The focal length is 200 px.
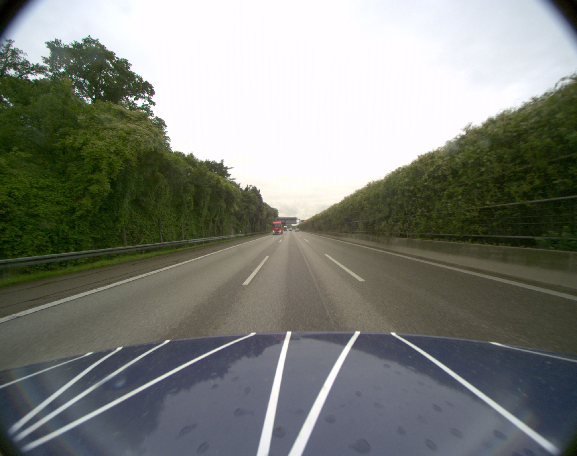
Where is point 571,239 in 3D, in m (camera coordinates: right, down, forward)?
(6.69, 0.22, 4.81)

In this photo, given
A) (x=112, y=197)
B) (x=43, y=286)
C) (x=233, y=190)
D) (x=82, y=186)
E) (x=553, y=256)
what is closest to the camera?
(x=553, y=256)

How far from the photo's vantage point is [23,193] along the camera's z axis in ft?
27.9

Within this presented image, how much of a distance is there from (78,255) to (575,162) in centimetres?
1940

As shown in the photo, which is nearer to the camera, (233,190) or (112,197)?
(112,197)

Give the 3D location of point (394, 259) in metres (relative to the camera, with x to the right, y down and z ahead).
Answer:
(5.15, 1.42, 9.91)

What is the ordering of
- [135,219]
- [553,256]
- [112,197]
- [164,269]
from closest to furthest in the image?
[553,256] < [164,269] < [112,197] < [135,219]

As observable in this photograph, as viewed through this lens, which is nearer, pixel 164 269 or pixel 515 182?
pixel 515 182

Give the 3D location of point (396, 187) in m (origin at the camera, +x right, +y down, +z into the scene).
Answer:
(6.32, -2.53, 12.04)

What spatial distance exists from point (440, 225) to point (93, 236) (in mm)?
18133

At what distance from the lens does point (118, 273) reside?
27.6 ft

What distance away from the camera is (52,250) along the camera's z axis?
9.92 m

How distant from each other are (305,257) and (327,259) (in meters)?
1.63

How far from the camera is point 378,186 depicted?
15.1m

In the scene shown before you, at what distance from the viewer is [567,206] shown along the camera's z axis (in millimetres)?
5082

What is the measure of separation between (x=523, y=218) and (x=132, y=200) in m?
19.1

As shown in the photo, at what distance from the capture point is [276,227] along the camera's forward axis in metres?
57.2

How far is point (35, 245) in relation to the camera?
8962 millimetres

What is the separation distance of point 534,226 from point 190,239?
24.5 m

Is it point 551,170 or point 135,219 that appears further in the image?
point 135,219

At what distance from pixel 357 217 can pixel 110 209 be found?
773 inches

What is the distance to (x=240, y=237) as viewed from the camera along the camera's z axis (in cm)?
3670

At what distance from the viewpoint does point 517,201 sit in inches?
233
